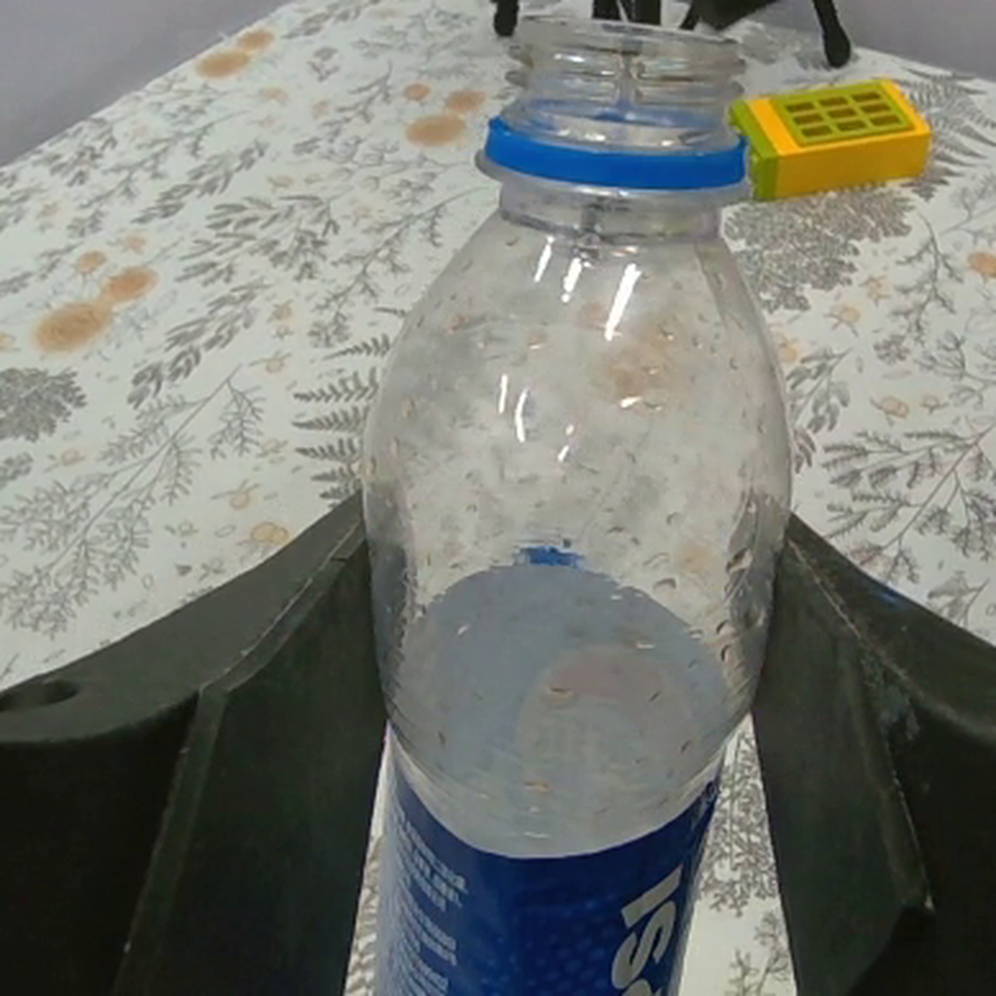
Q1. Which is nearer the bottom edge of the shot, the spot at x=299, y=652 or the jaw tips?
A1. The spot at x=299, y=652.

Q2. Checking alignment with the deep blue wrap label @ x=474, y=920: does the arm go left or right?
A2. Left.

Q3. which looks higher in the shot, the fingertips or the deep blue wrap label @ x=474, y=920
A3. The fingertips.

